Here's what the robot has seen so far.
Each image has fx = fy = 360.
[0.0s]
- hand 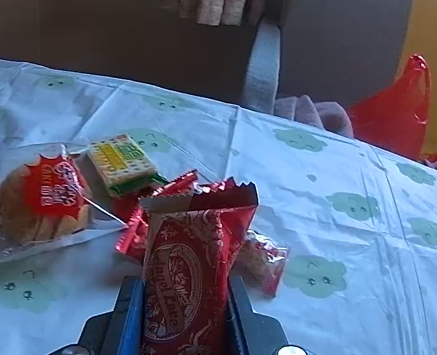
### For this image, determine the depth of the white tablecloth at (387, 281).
approximately 296mm

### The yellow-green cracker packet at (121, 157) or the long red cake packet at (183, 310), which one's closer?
the long red cake packet

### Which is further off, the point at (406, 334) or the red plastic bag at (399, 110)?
the red plastic bag at (399, 110)

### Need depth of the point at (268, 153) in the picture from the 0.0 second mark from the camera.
approximately 418mm

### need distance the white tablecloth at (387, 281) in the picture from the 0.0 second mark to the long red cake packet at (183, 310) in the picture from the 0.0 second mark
approximately 259mm

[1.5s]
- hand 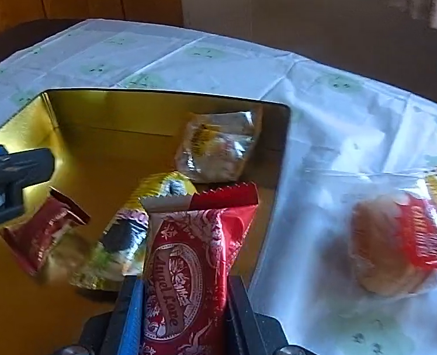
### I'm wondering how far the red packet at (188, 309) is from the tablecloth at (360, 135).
approximately 313mm

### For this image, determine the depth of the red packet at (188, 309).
approximately 106mm

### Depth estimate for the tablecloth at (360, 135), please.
approximately 361mm

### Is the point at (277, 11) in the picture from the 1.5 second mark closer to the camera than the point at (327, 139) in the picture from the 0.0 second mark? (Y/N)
N

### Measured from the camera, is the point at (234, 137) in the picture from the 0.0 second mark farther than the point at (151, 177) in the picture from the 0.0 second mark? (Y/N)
Y

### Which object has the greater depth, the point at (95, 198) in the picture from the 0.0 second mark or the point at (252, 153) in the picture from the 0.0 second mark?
the point at (252, 153) in the picture from the 0.0 second mark

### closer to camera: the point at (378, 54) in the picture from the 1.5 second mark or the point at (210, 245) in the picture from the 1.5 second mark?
the point at (210, 245) in the picture from the 1.5 second mark

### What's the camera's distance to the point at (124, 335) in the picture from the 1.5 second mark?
approximately 85mm

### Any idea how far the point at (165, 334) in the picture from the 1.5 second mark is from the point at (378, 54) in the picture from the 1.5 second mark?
approximately 1423mm

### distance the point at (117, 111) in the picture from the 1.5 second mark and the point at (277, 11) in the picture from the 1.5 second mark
approximately 1317mm

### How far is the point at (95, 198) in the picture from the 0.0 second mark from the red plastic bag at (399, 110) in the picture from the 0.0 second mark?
approximately 615mm

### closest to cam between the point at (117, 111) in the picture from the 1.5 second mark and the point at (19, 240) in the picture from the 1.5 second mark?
the point at (19, 240) in the picture from the 1.5 second mark

